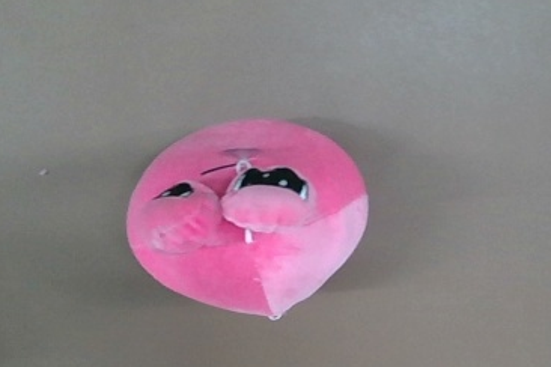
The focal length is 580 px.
For my lab report, what is the width of the toy at column 249, row 211? Round it. Tell me briefly. To fit around the toy at column 249, row 211, the fingers should spread 17 centimetres.
For this image, determine the depth of the toy at column 249, row 211. Round it. Tell me briefly. The distance from the camera to the toy at column 249, row 211 is 35 centimetres.
